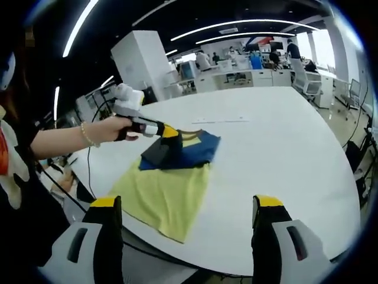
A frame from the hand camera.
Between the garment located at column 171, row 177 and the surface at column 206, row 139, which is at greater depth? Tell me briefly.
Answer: Probably the surface at column 206, row 139.
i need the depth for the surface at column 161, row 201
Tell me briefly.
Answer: Roughly 32.7 cm from the viewpoint.
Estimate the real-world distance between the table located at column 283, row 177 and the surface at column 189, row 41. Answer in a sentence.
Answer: I'd say 676.3 cm.
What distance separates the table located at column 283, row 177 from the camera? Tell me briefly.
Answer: Maybe 25.0 cm.
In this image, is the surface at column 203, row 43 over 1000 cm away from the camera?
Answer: no
